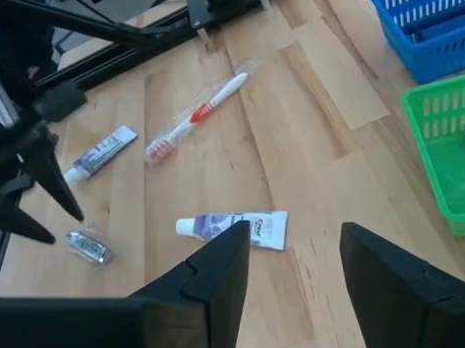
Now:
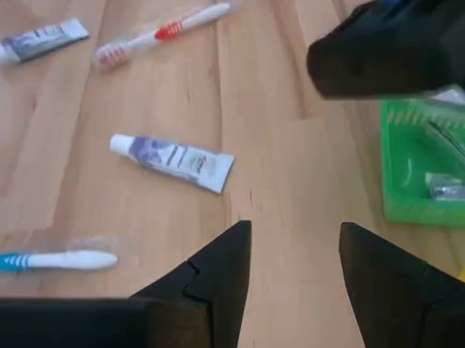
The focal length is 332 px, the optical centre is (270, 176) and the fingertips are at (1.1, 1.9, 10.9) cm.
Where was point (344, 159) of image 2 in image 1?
[392, 185]
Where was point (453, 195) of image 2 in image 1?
out of view
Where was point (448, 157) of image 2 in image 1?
out of view
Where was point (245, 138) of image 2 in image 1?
[293, 191]
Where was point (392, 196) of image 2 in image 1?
[448, 211]
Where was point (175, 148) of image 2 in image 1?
[232, 218]
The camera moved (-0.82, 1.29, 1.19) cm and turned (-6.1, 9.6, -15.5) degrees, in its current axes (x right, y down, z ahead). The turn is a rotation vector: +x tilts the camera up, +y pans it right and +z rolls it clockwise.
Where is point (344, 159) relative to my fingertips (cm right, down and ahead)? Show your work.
In image 1: (392, 185)
Lens distortion: small
With the camera's turn undone = (392, 185) rotated by (6.1, -9.6, 15.5) degrees = (331, 174)
Shift in y = 174 - 159 = 15 px
Pixels from centre = 174 - 176 = -2 px
Depth = (focal length * move down - pixels from centre * move ahead) / shift = (332 * 1.29 - (-2) * 1.19) / 15 = (428.28 - (-2.38)) / 15 = 430.66 / 15 = 28.7 cm
Right of the camera = (x - centre x) * depth / focal length = (344 - 270) * 28.7 / 332 = 6.4 cm
Down from the camera = (y - centre y) * depth / focal length = (159 - 176) * 28.7 / 332 = -1.5 cm
From the fingertips = (right, down, depth) - fingertips = (6.4, -1.5, 28.7) - (1.1, 1.9, 10.9) = (5.3, -3.4, 17.8) cm
Would closing now pinch that exact spot? no
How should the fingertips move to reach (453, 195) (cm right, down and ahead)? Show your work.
In image 1: out of view, so can't triangulate
Depth ~ 24.5 cm
Right of the camera = (x - centre x) * depth / focal length = (453 - 270) * 24.5 / 332 = 13.5 cm
Down from the camera = (y - centre y) * depth / focal length = (195 - 176) * 24.5 / 332 = 1.4 cm
From the fingertips = (right, down, depth) - fingertips = (13.5, 1.4, 24.5) - (1.1, 1.9, 10.9) = (12.4, -0.5, 13.6) cm
Would closing now pinch that exact spot? no
